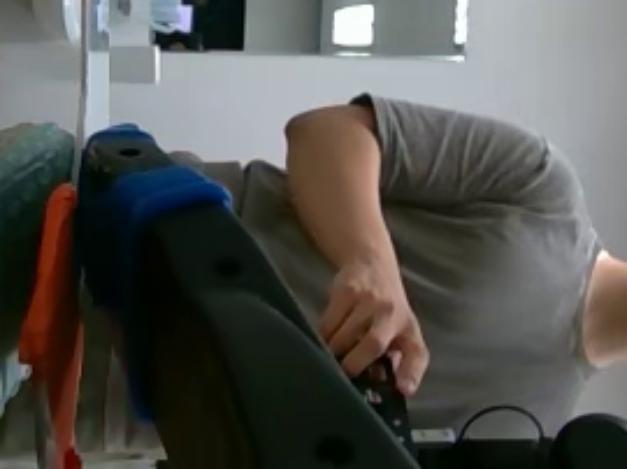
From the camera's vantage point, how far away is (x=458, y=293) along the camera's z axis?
1.066 meters

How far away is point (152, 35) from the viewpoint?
7.797 feet

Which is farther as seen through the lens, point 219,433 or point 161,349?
point 161,349

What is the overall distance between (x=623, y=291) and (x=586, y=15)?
1.577 metres

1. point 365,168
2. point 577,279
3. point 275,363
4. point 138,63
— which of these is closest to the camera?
point 275,363

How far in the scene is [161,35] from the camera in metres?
2.450

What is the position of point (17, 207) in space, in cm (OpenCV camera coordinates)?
(-3.6, -0.3, 10.8)

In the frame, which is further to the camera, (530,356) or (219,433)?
(530,356)

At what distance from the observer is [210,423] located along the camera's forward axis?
0.267ft

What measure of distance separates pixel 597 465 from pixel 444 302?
218mm

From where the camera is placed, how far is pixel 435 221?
1066 millimetres

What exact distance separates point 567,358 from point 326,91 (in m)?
1.484

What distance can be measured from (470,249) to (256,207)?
0.243 metres

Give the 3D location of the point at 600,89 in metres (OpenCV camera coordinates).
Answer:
(0.756, -0.394, 2.547)

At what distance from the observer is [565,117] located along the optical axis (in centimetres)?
255.4

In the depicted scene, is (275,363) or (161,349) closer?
(275,363)

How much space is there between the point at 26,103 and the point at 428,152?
5.517 ft

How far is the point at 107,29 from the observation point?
7.617 ft

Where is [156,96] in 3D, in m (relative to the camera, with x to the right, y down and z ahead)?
(-0.427, -0.376, 2.435)

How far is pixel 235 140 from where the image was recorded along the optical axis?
248.8 cm

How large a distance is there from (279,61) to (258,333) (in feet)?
7.945

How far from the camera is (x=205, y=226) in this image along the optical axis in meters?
0.100

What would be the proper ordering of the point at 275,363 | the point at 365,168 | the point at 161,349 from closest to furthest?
the point at 275,363 → the point at 161,349 → the point at 365,168
